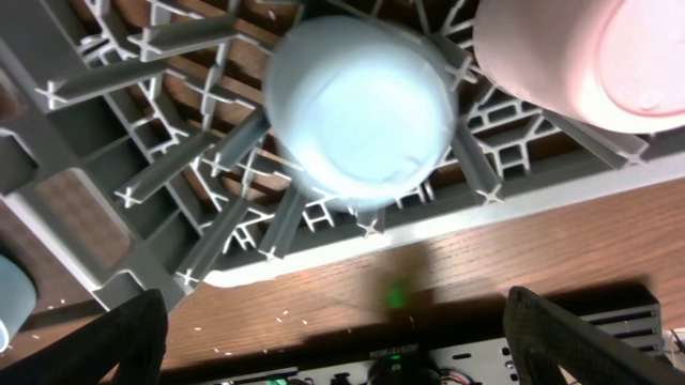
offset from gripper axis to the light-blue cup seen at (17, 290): 309 mm to the left, 153 mm down
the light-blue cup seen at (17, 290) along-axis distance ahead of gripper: 186 mm
